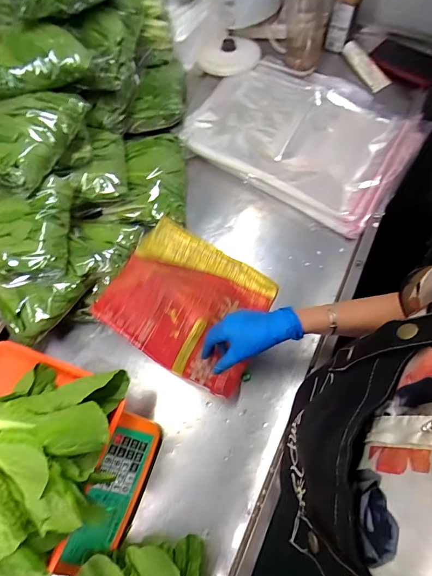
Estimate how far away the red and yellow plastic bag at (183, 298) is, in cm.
65.0
